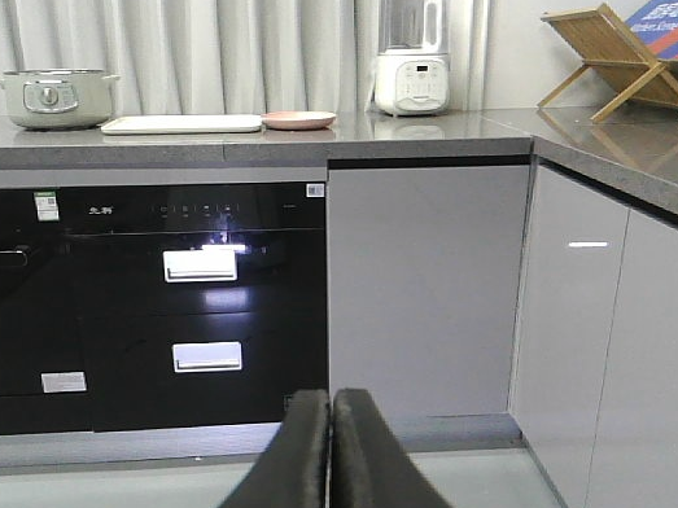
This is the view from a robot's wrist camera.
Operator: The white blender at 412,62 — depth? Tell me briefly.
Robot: Somewhere near 1.77 meters.
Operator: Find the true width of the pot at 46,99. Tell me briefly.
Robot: Probably around 0.13 meters.
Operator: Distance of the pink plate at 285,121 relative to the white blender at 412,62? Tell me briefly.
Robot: Approximately 0.45 meters.
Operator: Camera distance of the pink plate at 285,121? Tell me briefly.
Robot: 1.56 meters or so.
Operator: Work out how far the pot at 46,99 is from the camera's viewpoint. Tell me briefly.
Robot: Looks like 1.53 meters.
